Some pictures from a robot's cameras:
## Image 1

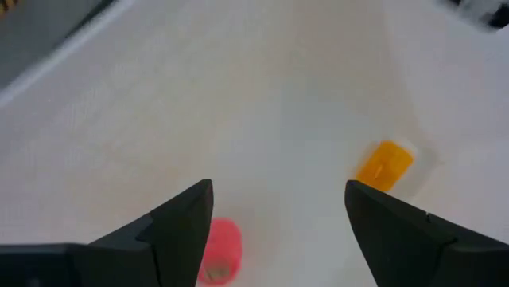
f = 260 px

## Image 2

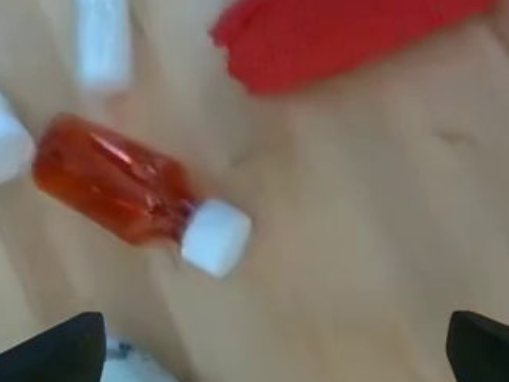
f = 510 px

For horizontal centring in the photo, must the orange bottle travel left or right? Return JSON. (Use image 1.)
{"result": "left"}
